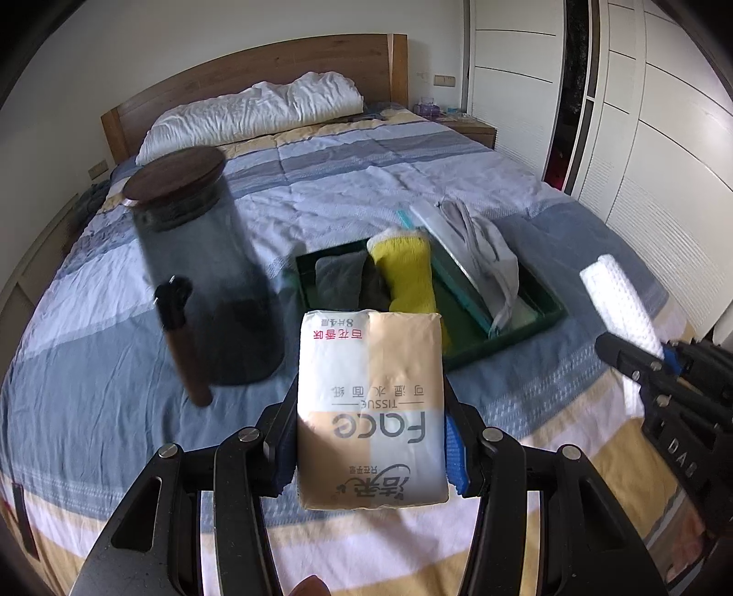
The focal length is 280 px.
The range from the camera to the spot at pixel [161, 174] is 15 cm.
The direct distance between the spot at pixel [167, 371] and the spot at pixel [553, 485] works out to 40 cm.
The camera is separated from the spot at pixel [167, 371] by 30 cm.
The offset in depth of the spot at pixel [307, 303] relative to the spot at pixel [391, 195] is -20 cm.
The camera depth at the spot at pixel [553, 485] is 6 cm.
